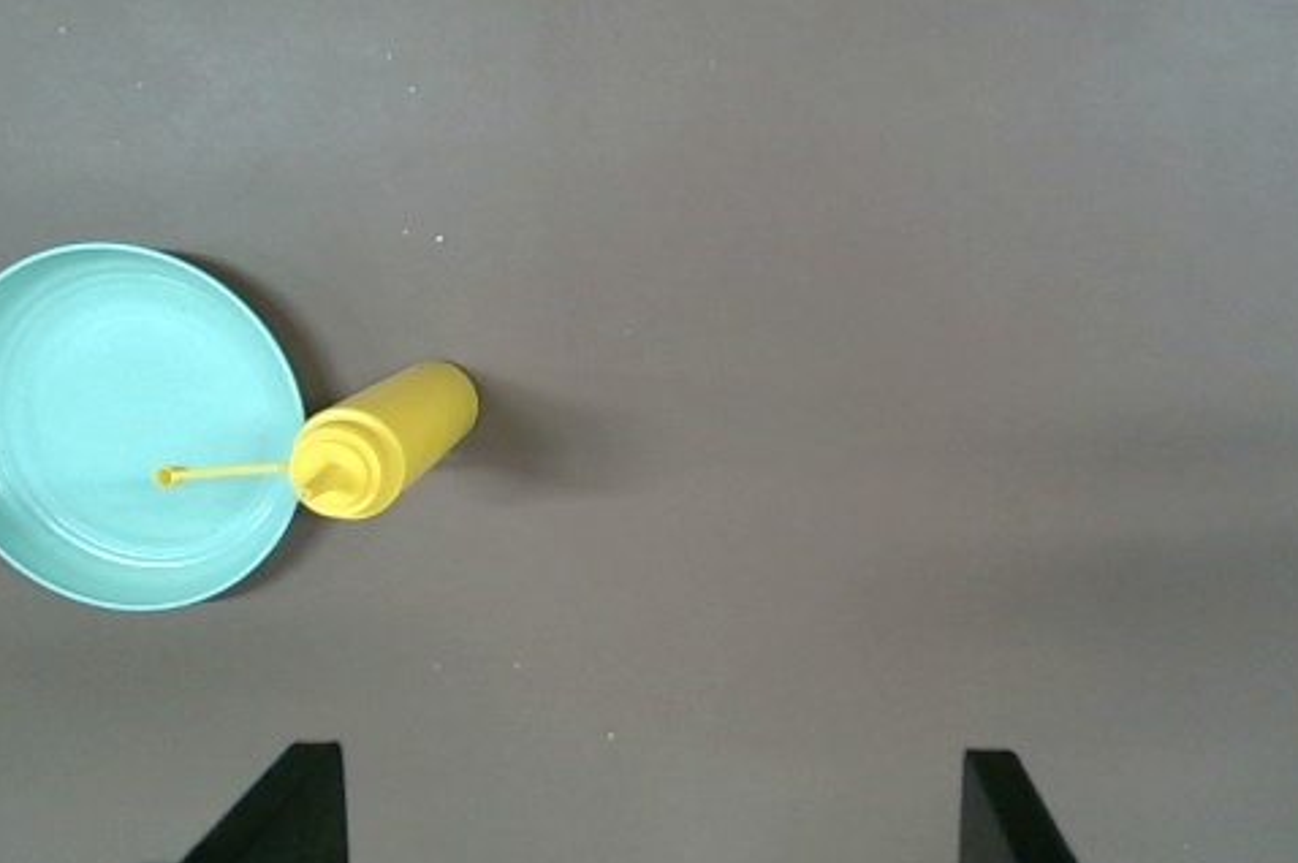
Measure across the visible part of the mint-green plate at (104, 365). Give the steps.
True size ~ 19.6 cm
Opposite edges: (118, 245), (118, 606)
Size in the image = 606 - 245 = 361 px
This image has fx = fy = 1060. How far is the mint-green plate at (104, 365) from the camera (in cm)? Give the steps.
Distance from the camera = focal length * true size / size in the image = 1060 * 19.6 / 361 = 57.6 cm
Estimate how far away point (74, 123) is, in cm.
54.7
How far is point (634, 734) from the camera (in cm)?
60.3
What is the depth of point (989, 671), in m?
0.592
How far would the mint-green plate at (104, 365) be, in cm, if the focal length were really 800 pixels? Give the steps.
Distance from the camera = focal length * true size / size in the image = 800 * 19.6 / 361 = 43.4 cm
